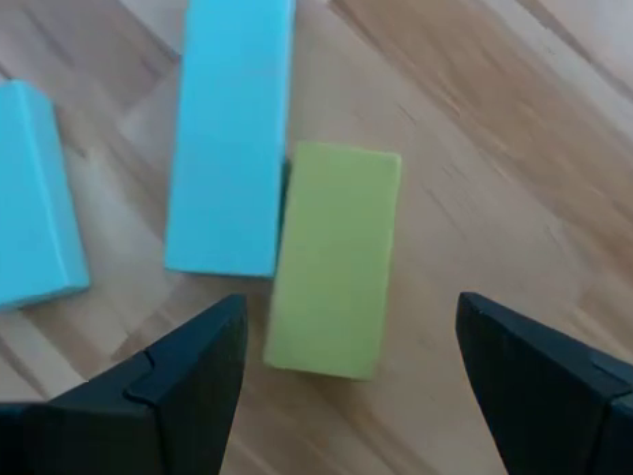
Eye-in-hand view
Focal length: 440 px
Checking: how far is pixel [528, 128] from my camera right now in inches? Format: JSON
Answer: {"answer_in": 5.4}
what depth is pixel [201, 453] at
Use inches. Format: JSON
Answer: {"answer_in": 2.9}
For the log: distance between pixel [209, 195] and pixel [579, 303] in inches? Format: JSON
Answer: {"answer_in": 4.5}
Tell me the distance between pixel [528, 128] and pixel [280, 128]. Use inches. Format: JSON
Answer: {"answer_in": 3.1}
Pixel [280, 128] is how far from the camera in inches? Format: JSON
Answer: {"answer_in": 4.8}
